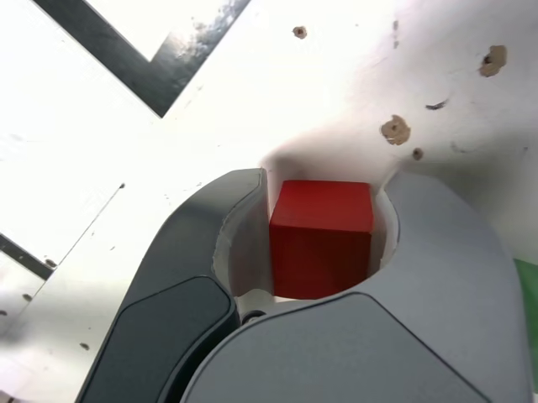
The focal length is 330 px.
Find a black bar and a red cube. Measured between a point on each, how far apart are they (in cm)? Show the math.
Black bar: pixel (44, 269), depth ≈ 25.0 cm
Red cube: pixel (322, 220), depth ≈ 12.4 cm
Offset across the image ≈ 19.7 cm
Depth offset = 25.0 - 12.4 = 12.6 cm
Distance = √(offset across the image² + depth offset²) = √(19.7² + 12.6²) = 23.4 cm
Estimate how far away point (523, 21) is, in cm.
11.0
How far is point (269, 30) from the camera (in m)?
0.129
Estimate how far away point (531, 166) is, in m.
0.133
